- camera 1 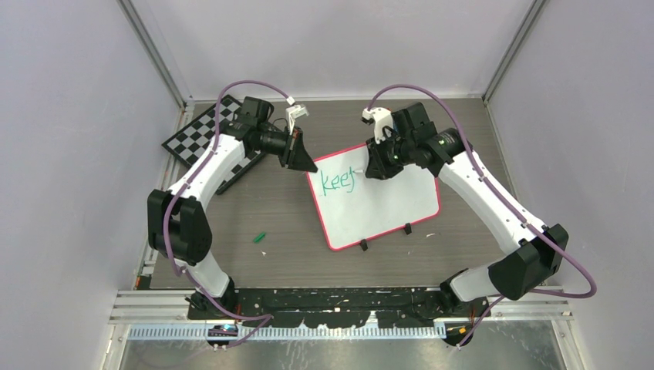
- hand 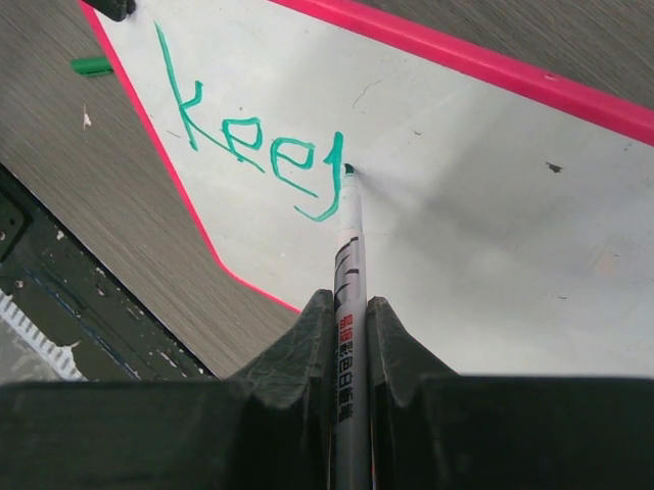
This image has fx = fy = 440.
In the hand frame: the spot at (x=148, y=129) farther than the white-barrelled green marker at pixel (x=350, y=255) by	10 cm
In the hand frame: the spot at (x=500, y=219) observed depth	15 cm
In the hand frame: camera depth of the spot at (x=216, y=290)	42 cm
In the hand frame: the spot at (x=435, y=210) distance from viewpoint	17 cm
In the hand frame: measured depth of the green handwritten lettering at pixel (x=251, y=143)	20 cm
